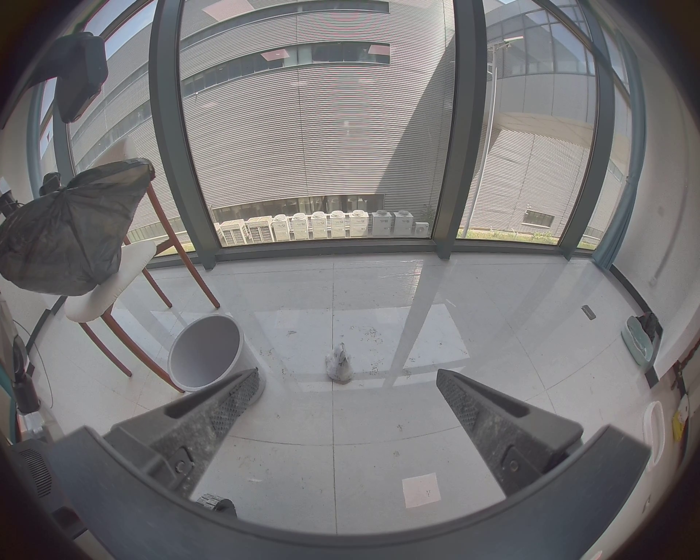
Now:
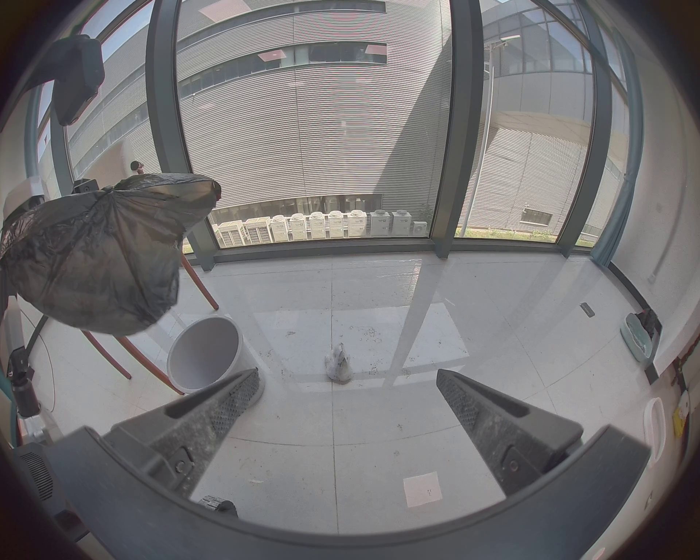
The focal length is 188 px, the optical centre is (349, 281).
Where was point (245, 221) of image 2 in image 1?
[247, 220]
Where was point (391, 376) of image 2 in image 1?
[391, 376]
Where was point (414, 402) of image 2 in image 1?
[414, 403]
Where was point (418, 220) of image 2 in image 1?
[420, 221]
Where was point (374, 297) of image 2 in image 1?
[375, 297]
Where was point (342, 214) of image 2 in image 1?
[344, 214]
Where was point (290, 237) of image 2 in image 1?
[292, 237]
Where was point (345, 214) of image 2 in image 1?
[346, 214]
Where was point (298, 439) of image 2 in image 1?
[298, 439]
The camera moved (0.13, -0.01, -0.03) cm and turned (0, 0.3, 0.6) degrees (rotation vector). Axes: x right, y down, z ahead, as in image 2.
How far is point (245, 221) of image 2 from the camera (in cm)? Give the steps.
Same point in image 1: (247, 220)
Lens distortion: too large to triangulate
Depth ≈ 103.9 cm
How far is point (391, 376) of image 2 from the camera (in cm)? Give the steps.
Same point in image 1: (391, 376)
Lens distortion: too large to triangulate
Depth ≈ 57.7 cm
